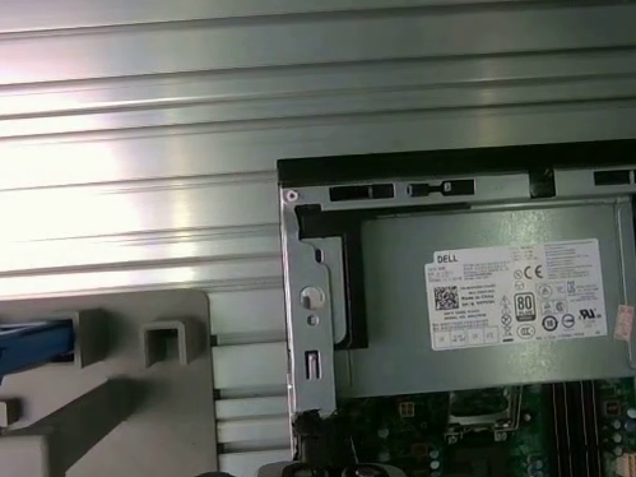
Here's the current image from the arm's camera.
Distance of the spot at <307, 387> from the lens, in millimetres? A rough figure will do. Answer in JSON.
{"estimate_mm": 198}

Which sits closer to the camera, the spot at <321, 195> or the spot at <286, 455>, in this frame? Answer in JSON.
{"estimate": "spot at <321, 195>"}

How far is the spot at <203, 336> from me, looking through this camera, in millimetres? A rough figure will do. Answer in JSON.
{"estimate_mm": 359}

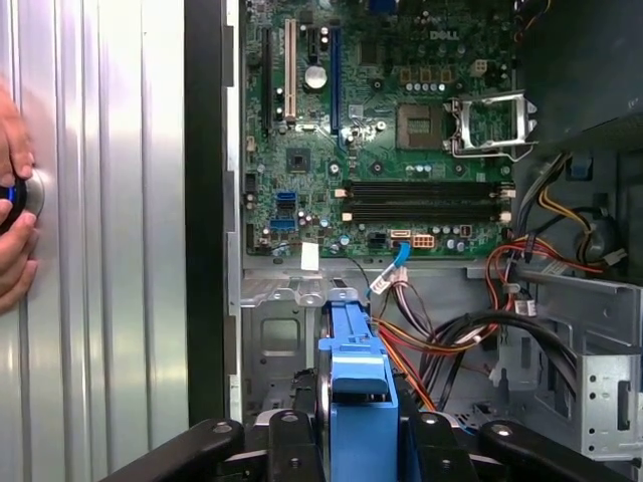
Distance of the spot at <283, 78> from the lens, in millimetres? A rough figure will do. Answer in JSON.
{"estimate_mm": 351}

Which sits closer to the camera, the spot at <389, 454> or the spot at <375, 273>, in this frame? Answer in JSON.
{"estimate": "spot at <389, 454>"}

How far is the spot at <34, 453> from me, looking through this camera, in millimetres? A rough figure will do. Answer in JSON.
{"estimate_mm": 370}

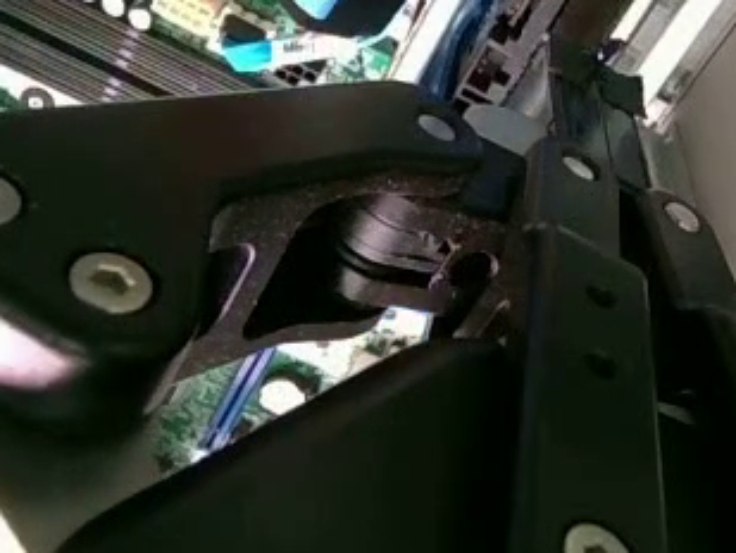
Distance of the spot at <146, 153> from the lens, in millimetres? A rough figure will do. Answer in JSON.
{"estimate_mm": 87}

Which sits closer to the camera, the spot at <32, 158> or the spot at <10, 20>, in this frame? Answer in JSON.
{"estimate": "spot at <32, 158>"}

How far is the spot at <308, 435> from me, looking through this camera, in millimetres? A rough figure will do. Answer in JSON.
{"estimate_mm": 75}

